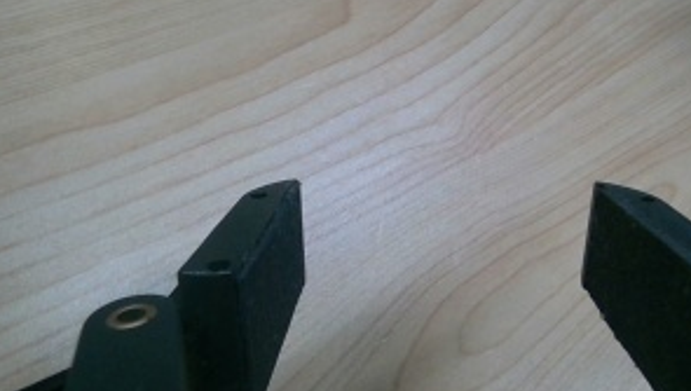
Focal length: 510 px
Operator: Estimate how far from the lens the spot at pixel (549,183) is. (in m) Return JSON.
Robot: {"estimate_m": 0.164}
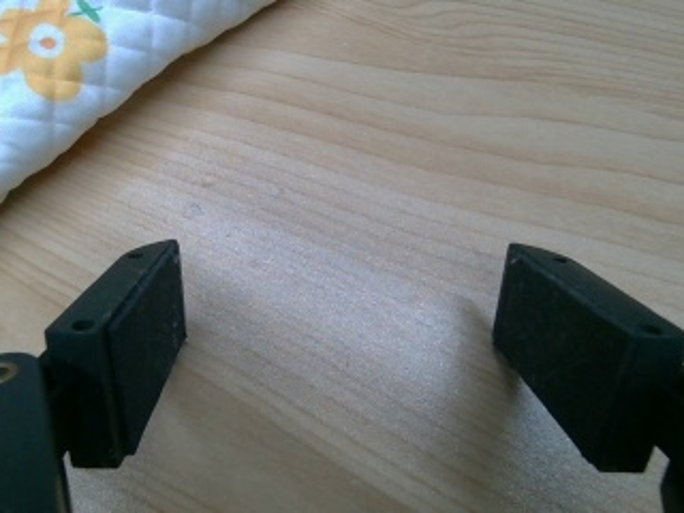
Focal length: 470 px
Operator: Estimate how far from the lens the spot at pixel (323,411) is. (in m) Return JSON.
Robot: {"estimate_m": 0.097}
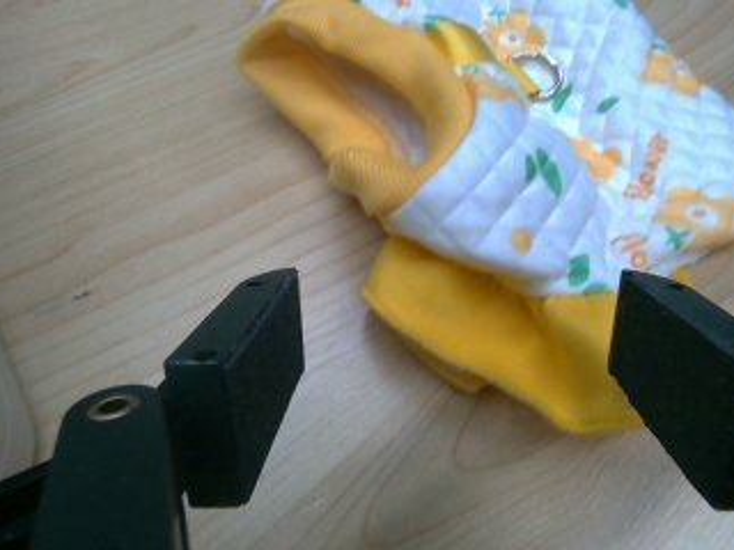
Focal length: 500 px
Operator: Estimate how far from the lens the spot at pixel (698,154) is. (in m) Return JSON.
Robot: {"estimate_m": 0.157}
